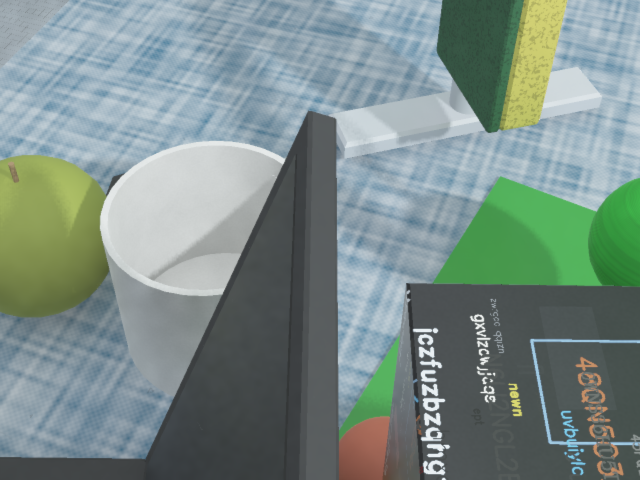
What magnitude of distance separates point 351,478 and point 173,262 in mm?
161

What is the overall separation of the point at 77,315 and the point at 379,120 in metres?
0.200

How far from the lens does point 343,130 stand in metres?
0.518

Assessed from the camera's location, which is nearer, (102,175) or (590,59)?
(102,175)

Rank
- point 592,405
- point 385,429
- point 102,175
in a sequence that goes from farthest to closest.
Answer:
point 102,175, point 385,429, point 592,405

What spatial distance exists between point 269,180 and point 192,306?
0.085 m

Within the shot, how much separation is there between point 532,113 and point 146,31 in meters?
0.278

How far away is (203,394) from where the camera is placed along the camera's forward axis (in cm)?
28.5

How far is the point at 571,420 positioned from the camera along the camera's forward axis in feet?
0.626

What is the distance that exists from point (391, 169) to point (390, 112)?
0.117ft

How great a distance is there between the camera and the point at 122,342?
17.06 inches

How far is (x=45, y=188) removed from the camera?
15.92 inches

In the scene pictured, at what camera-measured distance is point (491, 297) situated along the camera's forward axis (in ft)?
0.699

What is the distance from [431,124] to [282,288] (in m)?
0.320

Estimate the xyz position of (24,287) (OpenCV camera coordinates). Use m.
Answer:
(-0.128, 0.021, 0.400)

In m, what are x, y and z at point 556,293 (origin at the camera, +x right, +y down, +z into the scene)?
(0.055, 0.012, 0.214)

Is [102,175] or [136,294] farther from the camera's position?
[102,175]

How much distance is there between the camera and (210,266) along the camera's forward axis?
1.512 feet

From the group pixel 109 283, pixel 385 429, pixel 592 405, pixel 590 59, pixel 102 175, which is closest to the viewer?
pixel 592 405

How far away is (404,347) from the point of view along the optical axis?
0.718 feet

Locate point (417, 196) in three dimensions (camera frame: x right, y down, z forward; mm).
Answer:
(53, -24, 502)

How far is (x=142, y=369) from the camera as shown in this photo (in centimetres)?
41.6

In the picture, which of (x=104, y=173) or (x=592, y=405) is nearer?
(x=592, y=405)
